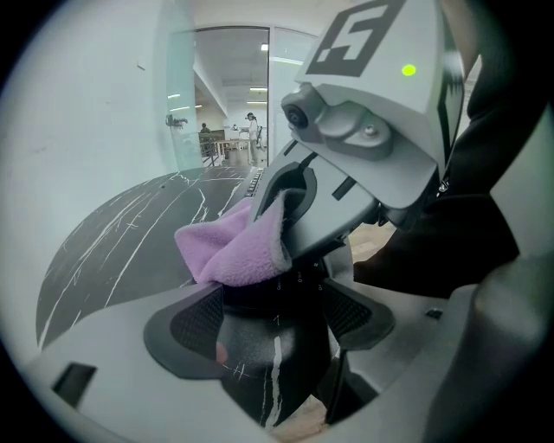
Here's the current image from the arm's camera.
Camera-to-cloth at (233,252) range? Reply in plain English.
The distance between the lens and the cloth at (233,252) is 3.8 inches.
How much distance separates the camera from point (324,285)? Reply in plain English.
Measured from the camera, point (324,285) is 2.5 inches away.
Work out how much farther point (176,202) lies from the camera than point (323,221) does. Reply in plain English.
The depth of point (176,202) minus the depth of point (323,221) comes out to 7.5 inches.
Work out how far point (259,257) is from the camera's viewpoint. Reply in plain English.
Point (259,257) appears at a camera distance of 3.4 inches.
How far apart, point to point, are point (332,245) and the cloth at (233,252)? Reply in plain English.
The real-world distance between point (332,245) and the cloth at (233,252) is approximately 3.0 inches.
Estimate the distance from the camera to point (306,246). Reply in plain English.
The distance between the lens and point (306,246) is 3.4 inches.
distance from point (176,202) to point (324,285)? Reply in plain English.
The straight-line distance between point (176,202) and point (324,285) is 13.9 inches.
